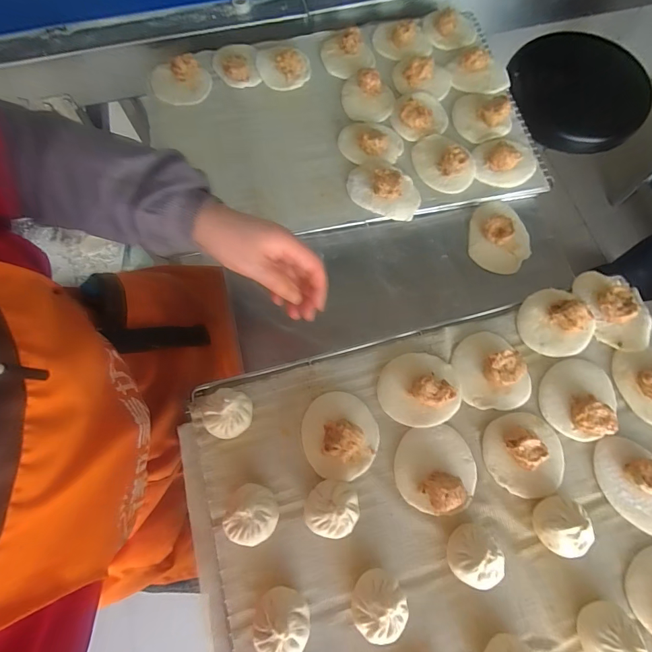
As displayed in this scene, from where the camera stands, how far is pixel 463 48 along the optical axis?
0.649m

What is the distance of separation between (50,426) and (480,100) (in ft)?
2.348

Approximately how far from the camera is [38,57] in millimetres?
660

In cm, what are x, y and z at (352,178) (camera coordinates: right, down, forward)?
(4.0, -22.1, 56.4)

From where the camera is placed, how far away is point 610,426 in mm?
419

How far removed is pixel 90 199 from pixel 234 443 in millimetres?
288

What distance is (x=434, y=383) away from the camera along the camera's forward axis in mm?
428

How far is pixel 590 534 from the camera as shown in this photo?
37.6 centimetres

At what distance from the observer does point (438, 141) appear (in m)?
0.583

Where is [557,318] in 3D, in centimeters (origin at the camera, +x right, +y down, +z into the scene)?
(28.9, -1.0, 47.0)

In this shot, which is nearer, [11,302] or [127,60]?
[11,302]

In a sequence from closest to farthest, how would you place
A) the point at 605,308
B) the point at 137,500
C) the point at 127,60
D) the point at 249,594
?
the point at 137,500 → the point at 249,594 → the point at 605,308 → the point at 127,60

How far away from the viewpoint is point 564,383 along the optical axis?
1.506 ft

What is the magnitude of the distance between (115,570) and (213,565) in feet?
0.473

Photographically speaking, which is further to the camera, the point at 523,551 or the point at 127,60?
the point at 127,60

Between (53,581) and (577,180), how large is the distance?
1.813 metres

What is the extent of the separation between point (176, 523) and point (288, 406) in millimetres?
232

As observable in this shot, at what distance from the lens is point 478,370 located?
45.9cm

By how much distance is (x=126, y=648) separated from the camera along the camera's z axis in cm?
117.1

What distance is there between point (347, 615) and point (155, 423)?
0.297 metres

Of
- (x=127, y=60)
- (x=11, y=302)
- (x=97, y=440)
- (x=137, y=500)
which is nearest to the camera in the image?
(x=11, y=302)

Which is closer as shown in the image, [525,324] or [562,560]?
[562,560]

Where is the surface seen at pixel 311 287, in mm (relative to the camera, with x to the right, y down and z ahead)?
(-15, -39, 380)
